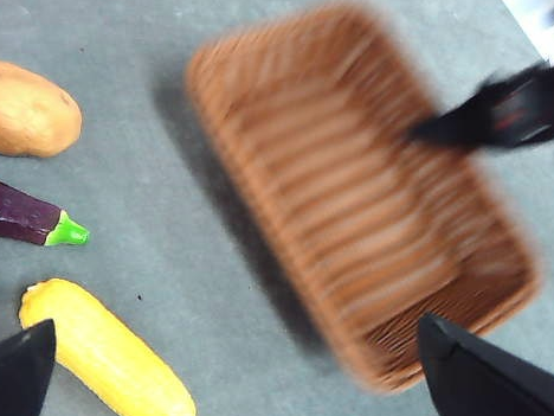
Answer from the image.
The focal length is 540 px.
Where does the corn at (x=104, y=356) lie vertically with respect to the gripper's line of approach, according to the wrist camera? Give it in inches.
Down 4.5 in.
Checking alignment with the corn at (x=104, y=356): does the arm go left or right?
Left.
Give the along-axis distance from the fingertip plane to the corn at (x=104, y=356). Give it in inches.
6.3 in.
